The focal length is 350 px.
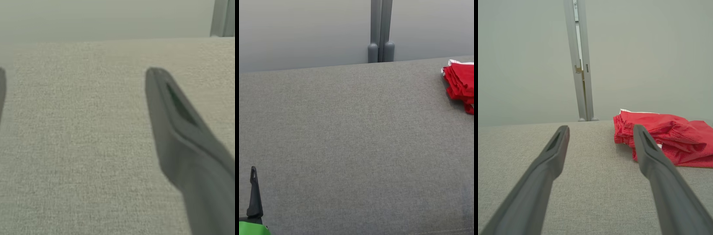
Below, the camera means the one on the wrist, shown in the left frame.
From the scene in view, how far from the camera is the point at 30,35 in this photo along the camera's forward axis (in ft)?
2.622

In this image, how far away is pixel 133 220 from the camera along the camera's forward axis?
10.56 inches

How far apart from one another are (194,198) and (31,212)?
0.677 feet

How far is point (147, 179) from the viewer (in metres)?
0.296

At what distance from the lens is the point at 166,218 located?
0.889 ft

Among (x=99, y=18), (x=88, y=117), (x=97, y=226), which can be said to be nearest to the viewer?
(x=97, y=226)

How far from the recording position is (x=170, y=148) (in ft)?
0.303

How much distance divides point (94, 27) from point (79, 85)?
1.460ft

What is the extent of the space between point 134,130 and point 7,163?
0.119 m

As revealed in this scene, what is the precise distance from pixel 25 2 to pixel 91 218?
617 millimetres

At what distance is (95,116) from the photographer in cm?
35.4

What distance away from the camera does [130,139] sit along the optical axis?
1.083 feet

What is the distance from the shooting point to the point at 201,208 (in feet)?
0.266

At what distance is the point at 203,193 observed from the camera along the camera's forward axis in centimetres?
8.1

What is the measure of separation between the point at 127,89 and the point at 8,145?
146mm

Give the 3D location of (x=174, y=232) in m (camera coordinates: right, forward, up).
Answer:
(0.037, 0.264, -0.077)

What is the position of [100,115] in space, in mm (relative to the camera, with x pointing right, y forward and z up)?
(-17, 356, 2)

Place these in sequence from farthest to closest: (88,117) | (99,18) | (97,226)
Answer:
1. (99,18)
2. (88,117)
3. (97,226)

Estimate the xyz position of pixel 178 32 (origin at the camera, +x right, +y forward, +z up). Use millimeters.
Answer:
(142, 841, 199)

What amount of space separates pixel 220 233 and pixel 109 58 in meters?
0.397

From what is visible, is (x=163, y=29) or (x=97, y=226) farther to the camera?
(x=163, y=29)

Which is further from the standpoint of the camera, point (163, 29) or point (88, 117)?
point (163, 29)
